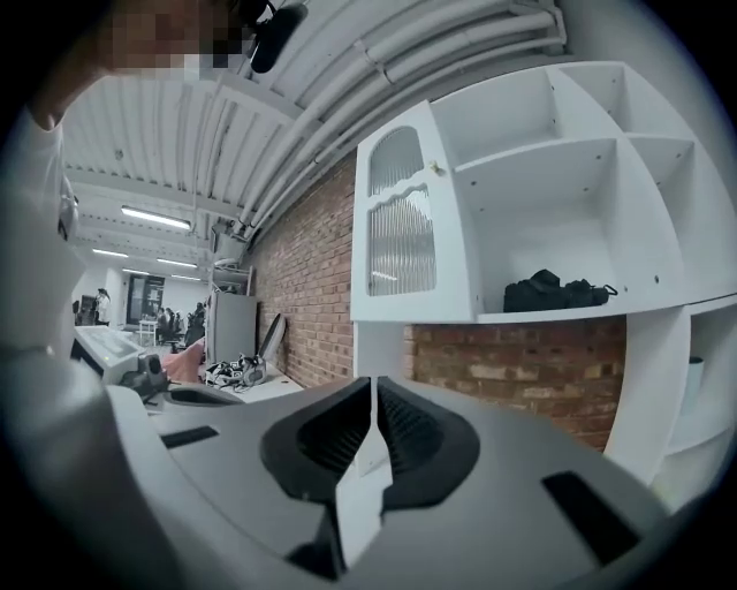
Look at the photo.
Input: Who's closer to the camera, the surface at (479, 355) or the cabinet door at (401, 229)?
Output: the cabinet door at (401, 229)
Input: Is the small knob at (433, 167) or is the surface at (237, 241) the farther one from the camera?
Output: the surface at (237, 241)
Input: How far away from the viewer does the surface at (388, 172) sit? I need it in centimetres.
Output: roughly 44.5 centimetres
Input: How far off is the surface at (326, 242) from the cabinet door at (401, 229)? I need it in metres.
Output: roughly 0.905 metres
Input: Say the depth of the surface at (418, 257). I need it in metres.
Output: roughly 0.355 metres
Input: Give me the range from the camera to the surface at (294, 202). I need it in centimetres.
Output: roughly 178.4 centimetres
